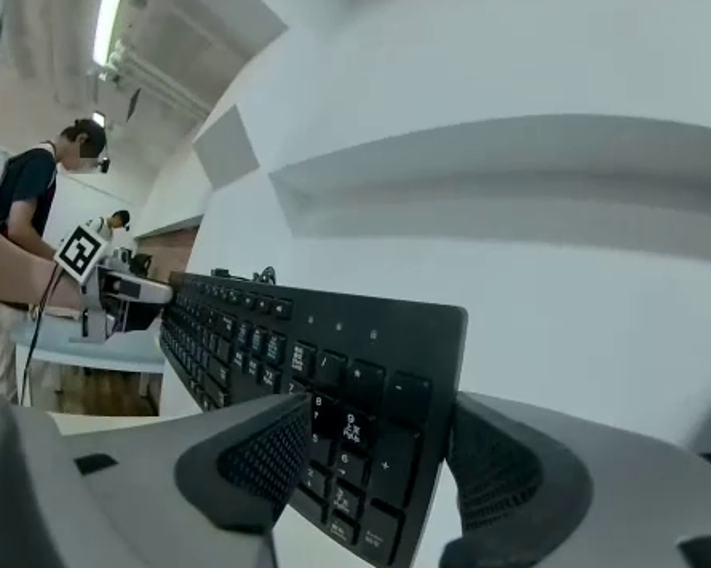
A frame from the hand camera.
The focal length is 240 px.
**Question:** How far does the camera sit from point 246,377?
**Answer:** around 5.4 inches

**Question:** Tell me the distance between point 507,197 and point 246,377.
**Answer:** around 21.3 inches

**Question:** In this picture, how far from the camera is the keyboard near 350,348?
**Answer:** around 4.2 inches

**Question:** Of point 221,422 and point 569,264, which is a longer way from the camera?
**Answer:** point 569,264

**Question:** Is point 599,315 nearer to the point the photo was taken from than point 422,51?
**Answer:** yes

**Question:** Work out how far point 507,197 is from the camera's viewpoint.
**Answer:** around 16.9 inches

**Question:** Checking: how far is point 285,145 from my camera right now?
**Answer:** around 26.2 inches

